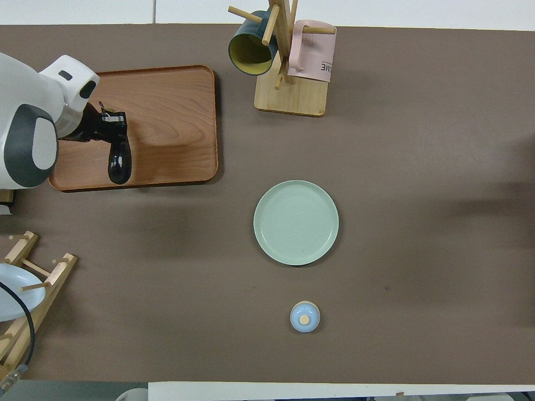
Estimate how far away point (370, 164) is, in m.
0.86
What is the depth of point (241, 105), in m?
0.88
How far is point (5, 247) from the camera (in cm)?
83.6
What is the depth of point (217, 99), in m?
0.87
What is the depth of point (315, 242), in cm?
84.2
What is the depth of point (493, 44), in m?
0.89
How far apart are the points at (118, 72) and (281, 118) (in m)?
0.39
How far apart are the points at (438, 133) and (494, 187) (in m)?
0.17
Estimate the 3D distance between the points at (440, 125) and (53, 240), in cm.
90.3
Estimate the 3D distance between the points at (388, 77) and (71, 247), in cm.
80.8
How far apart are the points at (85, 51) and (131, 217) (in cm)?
40.4
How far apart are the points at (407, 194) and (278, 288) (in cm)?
35.4
